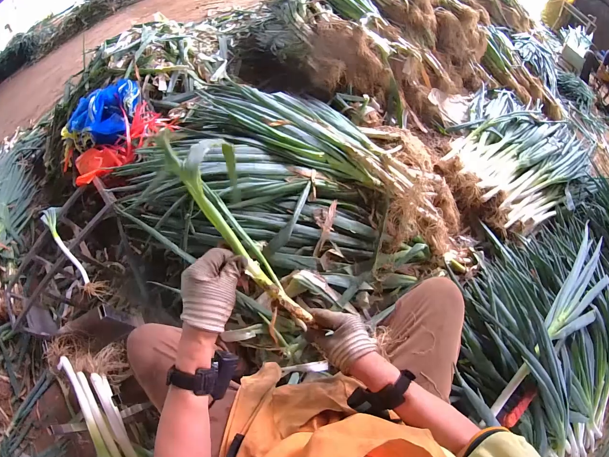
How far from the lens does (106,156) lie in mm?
934

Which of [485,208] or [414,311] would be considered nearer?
[414,311]

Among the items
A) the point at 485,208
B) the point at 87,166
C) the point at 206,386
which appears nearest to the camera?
the point at 206,386

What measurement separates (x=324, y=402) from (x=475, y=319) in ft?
1.88

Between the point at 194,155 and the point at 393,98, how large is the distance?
3.966 feet

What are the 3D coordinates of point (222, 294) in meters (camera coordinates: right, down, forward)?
(-0.099, 0.079, 0.342)

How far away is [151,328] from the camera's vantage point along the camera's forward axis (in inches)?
19.16

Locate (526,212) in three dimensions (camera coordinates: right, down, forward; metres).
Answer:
(0.940, -0.080, 0.987)

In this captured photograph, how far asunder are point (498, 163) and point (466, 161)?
0.17m

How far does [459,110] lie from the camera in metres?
1.45

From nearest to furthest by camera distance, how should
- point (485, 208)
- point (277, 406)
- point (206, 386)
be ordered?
1. point (206, 386)
2. point (277, 406)
3. point (485, 208)

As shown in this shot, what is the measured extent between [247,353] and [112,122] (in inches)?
39.67

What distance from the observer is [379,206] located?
84.7 cm

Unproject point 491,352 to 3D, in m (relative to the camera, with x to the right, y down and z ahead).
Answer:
(0.504, 0.321, 0.621)

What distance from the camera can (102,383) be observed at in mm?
609

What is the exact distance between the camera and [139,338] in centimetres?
45.5

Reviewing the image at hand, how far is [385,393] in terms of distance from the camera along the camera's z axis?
0.35 meters

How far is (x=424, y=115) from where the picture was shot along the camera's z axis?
4.409ft

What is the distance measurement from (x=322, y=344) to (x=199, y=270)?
203mm

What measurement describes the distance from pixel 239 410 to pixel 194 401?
15.3 centimetres

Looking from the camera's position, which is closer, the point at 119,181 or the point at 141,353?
the point at 141,353

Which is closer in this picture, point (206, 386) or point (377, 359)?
point (206, 386)

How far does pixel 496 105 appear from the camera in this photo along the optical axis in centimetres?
132.4
